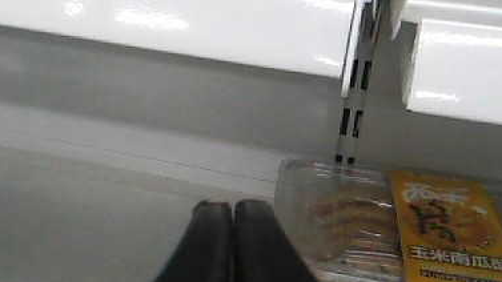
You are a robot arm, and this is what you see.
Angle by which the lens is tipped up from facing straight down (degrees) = 64
